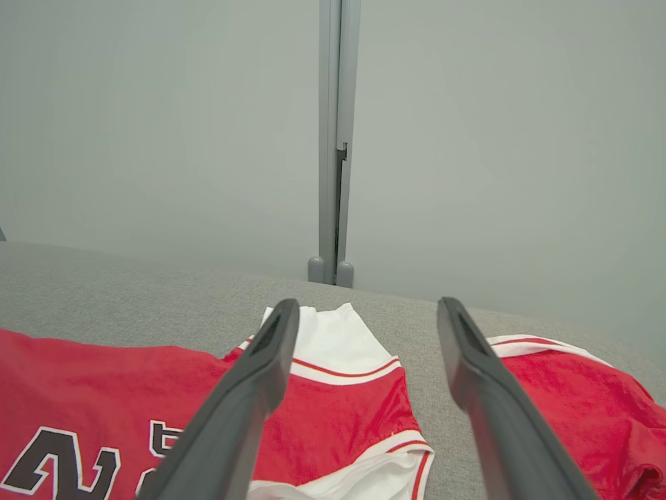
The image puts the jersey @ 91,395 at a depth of 278 mm.
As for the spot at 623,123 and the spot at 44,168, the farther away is the spot at 44,168.
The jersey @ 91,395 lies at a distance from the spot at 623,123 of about 830 mm.
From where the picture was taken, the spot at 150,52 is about 736 mm away.
